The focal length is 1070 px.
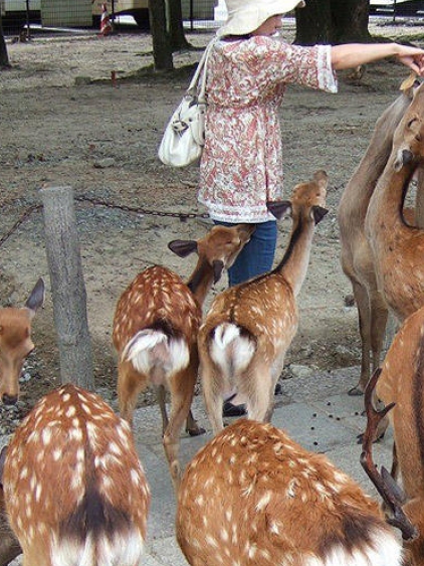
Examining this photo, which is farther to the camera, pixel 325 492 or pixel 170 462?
pixel 170 462

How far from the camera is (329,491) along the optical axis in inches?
109

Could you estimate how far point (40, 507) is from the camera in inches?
115

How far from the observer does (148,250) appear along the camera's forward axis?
763 cm

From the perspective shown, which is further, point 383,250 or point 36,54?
point 36,54

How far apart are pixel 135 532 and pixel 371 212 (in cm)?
266

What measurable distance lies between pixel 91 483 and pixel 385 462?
218cm

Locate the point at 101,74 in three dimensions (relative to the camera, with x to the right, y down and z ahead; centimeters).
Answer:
(-179, -338, 1782)

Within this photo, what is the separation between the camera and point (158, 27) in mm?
17161

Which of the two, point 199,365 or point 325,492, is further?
point 199,365

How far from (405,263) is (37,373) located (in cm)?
213

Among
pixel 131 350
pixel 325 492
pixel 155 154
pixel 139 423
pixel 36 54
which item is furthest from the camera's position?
pixel 36 54

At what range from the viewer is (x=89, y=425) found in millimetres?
3123

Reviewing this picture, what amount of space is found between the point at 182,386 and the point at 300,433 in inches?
32.2

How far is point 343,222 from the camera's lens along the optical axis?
5.50 metres

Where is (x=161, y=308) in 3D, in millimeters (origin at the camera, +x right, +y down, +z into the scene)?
(-211, 106, 4474)

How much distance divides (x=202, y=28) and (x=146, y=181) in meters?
17.1

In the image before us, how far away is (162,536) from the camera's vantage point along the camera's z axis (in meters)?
4.15

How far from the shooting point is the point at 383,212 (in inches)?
195

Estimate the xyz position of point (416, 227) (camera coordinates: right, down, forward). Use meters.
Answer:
(0.94, -0.25, 4.89)

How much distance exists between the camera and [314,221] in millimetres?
5094

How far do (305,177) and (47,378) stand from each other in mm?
4620

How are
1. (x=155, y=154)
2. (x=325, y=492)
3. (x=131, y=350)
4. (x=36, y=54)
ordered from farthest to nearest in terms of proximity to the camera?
(x=36, y=54)
(x=155, y=154)
(x=131, y=350)
(x=325, y=492)
